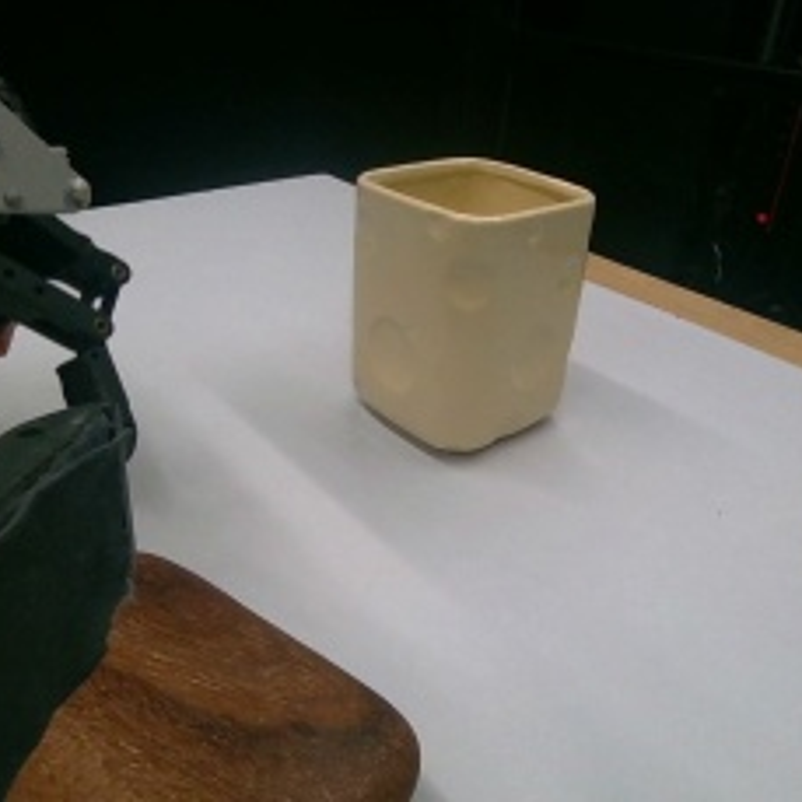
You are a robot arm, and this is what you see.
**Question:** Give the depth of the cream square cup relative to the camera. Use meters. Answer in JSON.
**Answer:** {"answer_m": 0.279}

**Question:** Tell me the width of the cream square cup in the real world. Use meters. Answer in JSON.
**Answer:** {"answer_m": 0.096}

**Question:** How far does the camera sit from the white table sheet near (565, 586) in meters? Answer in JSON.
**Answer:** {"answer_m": 0.271}

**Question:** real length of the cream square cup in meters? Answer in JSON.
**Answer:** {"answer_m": 0.136}

